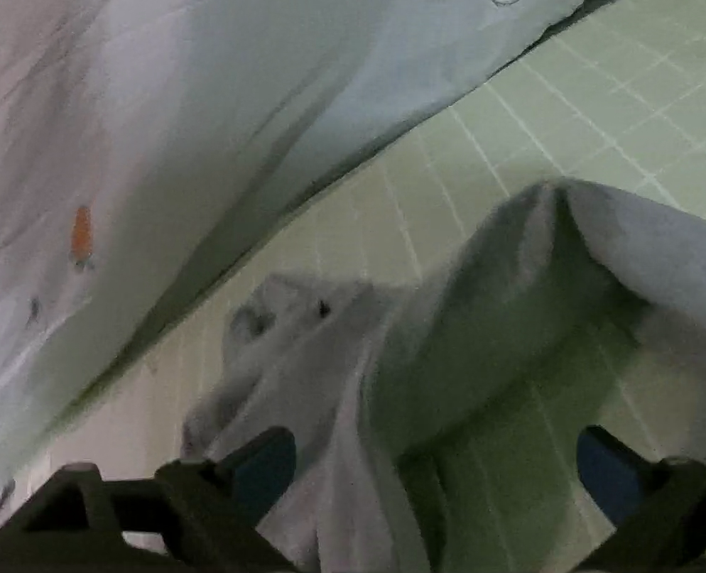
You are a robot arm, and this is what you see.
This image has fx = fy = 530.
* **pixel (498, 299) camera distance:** 19 centimetres
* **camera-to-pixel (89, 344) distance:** 57 centimetres
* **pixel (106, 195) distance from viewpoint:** 44 centimetres
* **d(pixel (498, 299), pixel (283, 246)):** 31 centimetres
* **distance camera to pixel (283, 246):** 48 centimetres
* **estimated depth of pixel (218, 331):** 48 centimetres
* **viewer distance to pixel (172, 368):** 51 centimetres
